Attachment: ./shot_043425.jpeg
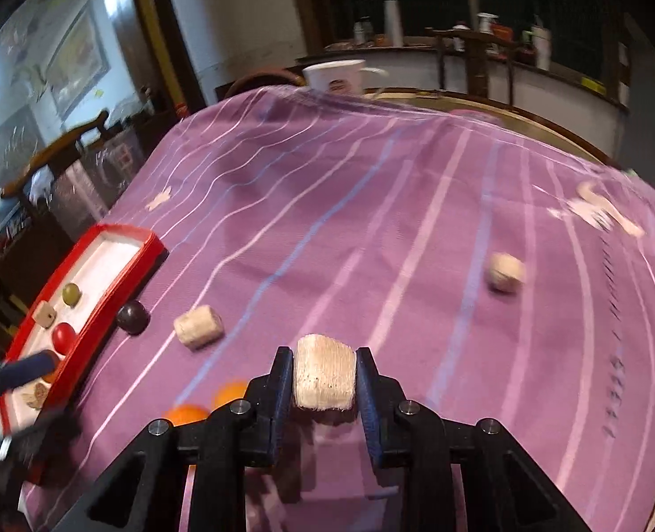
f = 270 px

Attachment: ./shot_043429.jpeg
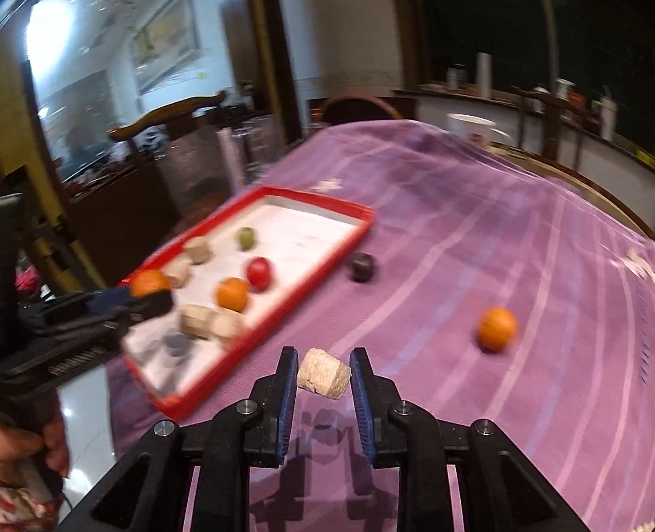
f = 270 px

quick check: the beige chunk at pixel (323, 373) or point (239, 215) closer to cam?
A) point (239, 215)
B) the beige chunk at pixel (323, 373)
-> B
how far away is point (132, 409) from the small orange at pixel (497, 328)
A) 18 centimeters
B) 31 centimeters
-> B
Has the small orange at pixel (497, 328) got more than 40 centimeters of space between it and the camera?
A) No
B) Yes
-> A
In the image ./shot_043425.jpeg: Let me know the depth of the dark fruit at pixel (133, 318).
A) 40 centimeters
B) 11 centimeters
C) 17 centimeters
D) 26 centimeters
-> C
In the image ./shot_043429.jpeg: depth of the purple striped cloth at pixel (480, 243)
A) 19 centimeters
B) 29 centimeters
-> B
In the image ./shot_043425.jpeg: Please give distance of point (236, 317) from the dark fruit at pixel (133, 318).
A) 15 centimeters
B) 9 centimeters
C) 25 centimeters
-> B
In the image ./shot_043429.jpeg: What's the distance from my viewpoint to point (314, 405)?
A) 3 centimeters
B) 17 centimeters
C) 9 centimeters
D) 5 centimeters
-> B
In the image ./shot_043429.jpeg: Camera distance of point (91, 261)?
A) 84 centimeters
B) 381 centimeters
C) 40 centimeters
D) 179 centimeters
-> A
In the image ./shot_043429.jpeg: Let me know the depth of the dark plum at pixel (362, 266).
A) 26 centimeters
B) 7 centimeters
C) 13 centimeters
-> A
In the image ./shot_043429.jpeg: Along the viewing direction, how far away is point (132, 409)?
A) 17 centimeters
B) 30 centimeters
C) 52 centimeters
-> A
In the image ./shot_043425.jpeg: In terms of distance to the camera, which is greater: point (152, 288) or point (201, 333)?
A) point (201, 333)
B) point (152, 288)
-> B
